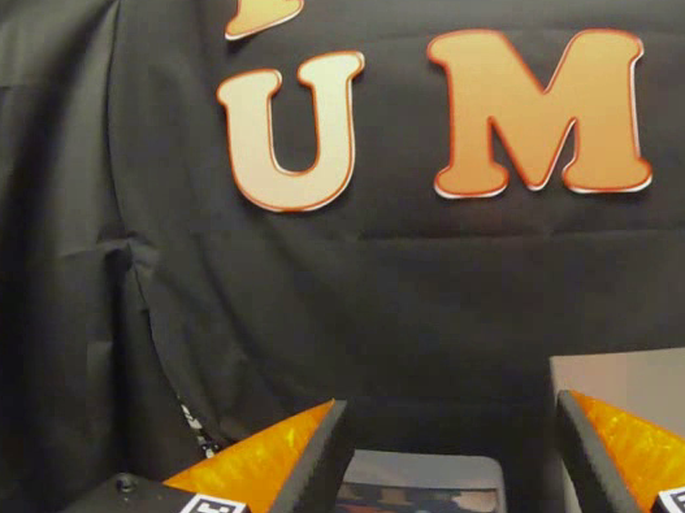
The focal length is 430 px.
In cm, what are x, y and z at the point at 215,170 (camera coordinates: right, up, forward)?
(-28.8, 20.8, 89.5)

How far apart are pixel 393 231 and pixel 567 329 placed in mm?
368

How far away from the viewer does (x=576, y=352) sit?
0.658m

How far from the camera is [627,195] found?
22.28 inches

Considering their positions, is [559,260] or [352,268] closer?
[559,260]

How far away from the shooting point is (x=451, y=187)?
0.677 metres

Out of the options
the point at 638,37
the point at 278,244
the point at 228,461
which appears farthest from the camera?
the point at 278,244

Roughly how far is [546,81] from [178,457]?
1.292m

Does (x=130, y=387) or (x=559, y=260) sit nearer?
(x=559, y=260)

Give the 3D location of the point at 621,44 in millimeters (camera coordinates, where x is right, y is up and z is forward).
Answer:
(435, 406, 503)

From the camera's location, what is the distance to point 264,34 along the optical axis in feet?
2.558

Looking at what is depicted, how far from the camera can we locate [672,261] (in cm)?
55.7

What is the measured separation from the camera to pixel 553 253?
639mm

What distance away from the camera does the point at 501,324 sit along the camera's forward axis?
0.703 metres

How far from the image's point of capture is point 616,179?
22.18 inches

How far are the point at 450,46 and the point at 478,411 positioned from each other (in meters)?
0.782

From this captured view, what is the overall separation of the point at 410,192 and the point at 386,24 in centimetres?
36.7

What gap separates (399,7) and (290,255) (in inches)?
23.13

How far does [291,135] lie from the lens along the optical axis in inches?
31.20

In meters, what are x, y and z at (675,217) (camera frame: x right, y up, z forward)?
(0.538, 0.070, 0.540)

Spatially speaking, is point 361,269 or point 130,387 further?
point 130,387

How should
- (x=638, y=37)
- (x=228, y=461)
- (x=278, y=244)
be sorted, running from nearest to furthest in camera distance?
(x=228, y=461) → (x=638, y=37) → (x=278, y=244)

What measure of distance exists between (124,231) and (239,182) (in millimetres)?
331
